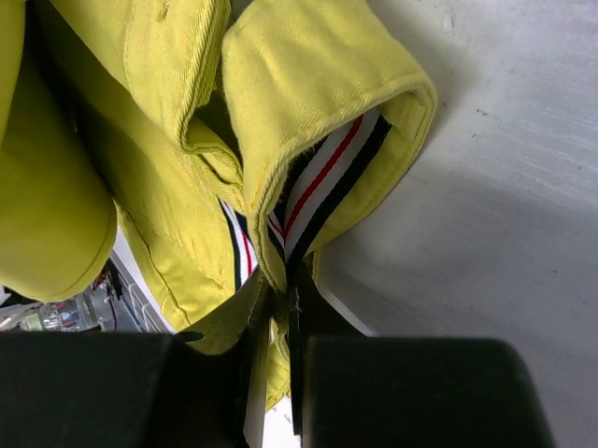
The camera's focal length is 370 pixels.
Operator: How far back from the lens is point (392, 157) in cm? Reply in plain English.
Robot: 9.8 cm, roughly.
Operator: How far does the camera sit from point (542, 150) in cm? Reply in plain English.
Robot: I'd say 7.1 cm.
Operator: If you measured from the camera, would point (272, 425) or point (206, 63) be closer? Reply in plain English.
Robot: Point (206, 63) is closer.
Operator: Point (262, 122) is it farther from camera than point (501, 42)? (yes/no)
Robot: yes
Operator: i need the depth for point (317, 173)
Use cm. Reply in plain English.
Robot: Point (317, 173) sits about 11.7 cm away.
